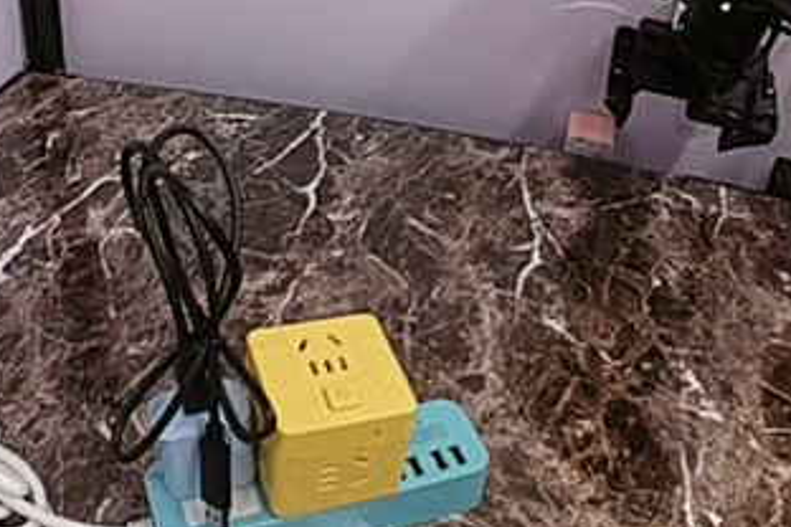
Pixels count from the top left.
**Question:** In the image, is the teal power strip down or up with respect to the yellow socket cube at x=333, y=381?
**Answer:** down

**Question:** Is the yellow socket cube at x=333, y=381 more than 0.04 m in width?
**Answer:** yes

